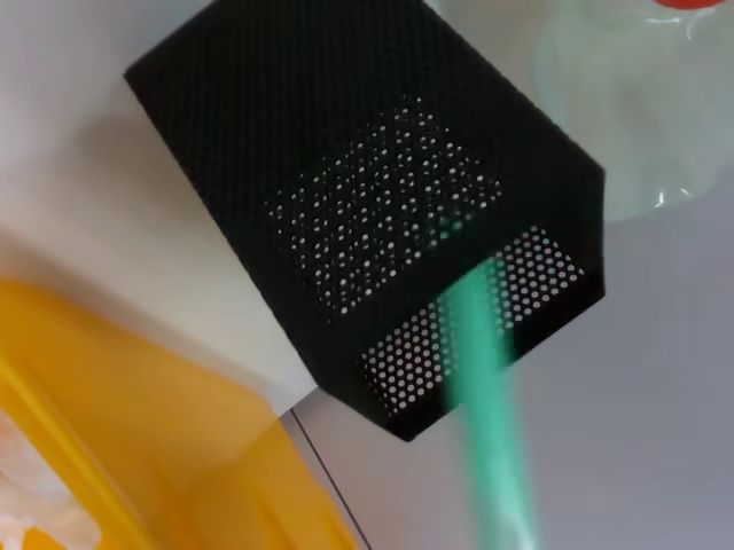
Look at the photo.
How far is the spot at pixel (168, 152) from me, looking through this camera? 21.9 centimeters
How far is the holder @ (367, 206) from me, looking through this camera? 15.0 centimeters
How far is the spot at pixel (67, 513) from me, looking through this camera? 22.9 centimeters
